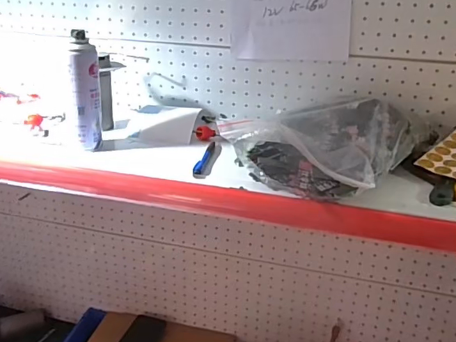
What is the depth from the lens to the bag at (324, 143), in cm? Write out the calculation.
Opposite edges: (237, 161), (411, 120)
True size parallel to the image plane ≈ 26.0 cm
Size in pixels = √((411 − 237)² + (161 − 120)²) = 179 px
Focal length ≈ 450 px
Depth = focal length × true size ÷ size in pixels = 450 × 26.0 ÷ 179 = 65.4 cm
